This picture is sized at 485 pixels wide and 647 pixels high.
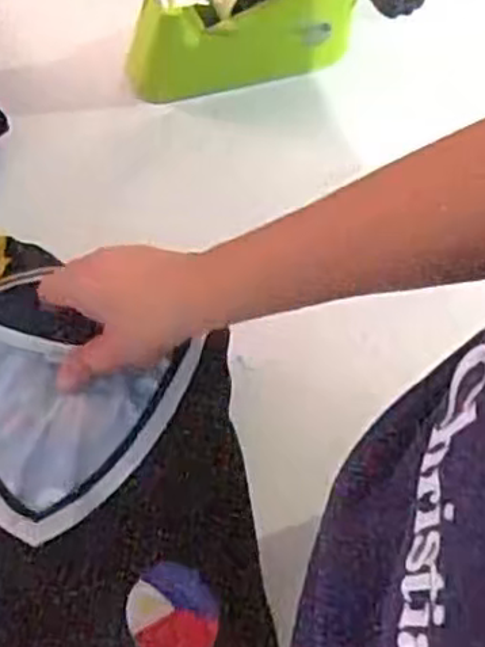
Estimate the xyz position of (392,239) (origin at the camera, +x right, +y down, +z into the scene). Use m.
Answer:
(0.079, -0.046, 0.447)

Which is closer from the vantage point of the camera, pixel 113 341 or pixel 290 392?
pixel 113 341

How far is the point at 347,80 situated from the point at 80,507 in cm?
45.8

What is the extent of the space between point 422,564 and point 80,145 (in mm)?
498

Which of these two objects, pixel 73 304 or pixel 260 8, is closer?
pixel 73 304

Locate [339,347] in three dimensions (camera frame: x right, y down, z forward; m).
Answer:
(0.073, 0.017, 0.658)

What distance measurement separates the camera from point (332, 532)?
14.92 inches

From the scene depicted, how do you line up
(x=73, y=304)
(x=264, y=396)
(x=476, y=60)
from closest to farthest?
(x=73, y=304)
(x=264, y=396)
(x=476, y=60)

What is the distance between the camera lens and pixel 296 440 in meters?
0.663

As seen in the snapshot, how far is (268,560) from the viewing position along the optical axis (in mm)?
577

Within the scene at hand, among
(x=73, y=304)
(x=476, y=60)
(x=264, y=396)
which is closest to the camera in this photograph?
(x=73, y=304)

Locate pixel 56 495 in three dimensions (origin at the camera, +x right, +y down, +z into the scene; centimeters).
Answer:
(-11.2, 10.2, 49.9)

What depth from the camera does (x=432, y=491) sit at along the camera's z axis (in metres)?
0.293

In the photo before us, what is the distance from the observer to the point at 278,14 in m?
0.678

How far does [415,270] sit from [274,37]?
0.330 m

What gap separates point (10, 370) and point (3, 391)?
0.015m

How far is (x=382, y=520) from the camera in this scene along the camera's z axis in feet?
1.243

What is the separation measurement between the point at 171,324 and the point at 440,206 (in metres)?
0.160

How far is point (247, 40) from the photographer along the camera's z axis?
68.8cm

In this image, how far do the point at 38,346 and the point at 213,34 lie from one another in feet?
1.049

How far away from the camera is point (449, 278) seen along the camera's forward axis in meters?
0.453

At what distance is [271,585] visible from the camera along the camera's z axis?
571 millimetres

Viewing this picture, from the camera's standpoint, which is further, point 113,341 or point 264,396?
point 264,396
